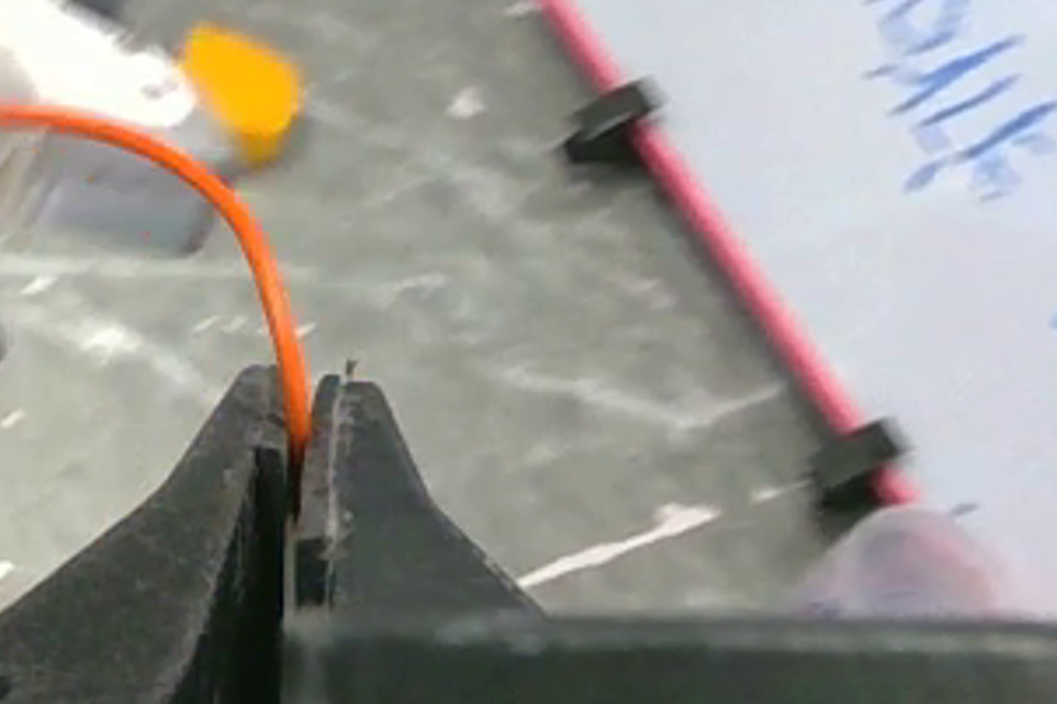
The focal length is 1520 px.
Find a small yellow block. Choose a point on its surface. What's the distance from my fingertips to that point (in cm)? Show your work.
Where the fingertips would meet: pixel (315, 415), depth ≈ 14.9 cm
Small yellow block: pixel (250, 82), depth ≈ 51.7 cm
Forward = object depth - fingertip depth = 51.7 - 14.9 = 36.8 cm
Right of the fingertips ≈ -3.6 cm
Down from the fingertips ≈ -6.7 cm
Distance = sqrt(forward^2 + right^2 + down^2) = sqrt(36.8^2 + (-3.6)^2 + (-6.7)^2) = 37.6 cm
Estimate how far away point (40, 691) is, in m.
0.07
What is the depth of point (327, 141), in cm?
54.3
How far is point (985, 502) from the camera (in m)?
0.47
